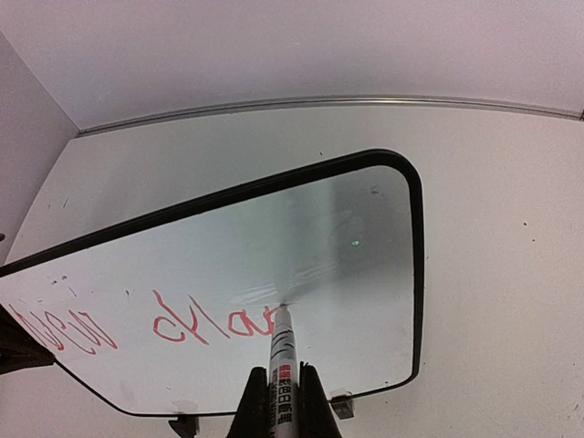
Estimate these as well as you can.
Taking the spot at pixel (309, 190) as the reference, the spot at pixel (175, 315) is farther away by 4.2 centimetres.
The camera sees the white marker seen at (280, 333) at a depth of 11.0 centimetres.
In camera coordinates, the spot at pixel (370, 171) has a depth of 12.0 centimetres.
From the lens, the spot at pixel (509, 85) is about 38.1 centimetres away.
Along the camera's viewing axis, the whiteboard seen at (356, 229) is 13.7 centimetres out.
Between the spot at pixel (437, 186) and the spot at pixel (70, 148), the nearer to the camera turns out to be the spot at pixel (437, 186).
